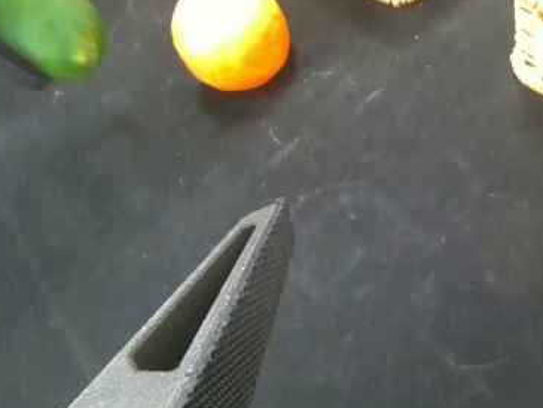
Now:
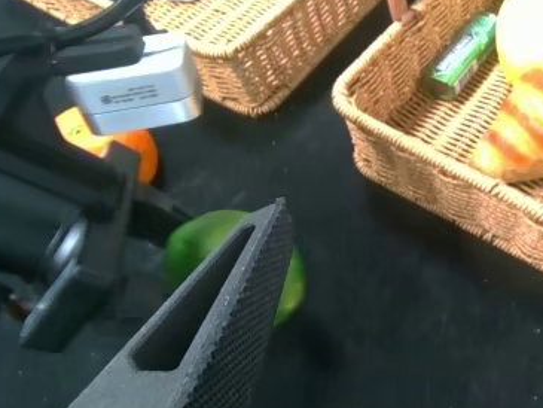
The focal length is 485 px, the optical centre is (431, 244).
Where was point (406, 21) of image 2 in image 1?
out of view
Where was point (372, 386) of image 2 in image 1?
[514, 329]
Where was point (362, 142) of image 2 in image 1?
[530, 37]
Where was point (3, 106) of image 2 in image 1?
out of view
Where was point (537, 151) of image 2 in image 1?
out of view
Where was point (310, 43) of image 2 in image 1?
out of view
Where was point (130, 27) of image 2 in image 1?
out of view
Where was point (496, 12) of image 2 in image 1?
out of view
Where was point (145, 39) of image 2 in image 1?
out of view
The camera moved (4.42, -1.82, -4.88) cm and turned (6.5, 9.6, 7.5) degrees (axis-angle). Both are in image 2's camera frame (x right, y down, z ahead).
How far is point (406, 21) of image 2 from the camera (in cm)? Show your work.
In image 1: out of view, so can't triangulate
Estimated depth ≈ 34.1 cm
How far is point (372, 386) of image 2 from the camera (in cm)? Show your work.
In image 1: (514, 329)
Lens distortion: small
Corrected for the turn = (514, 329) rotated by (-6.5, -9.6, -7.5) degrees = (447, 379)
Disparity in x = 447 - 372 = 75 px
Pixels from centre = 447 - 431 = 16 px
Depth = (focal length × move right - pixels from centre × move ahead) / disparity = (485 × 4.42 - 16 × (-4.88)) / 75 = (2143.7 - (-78.08)) / 75 = 2221.78 / 75 = 29.6 cm
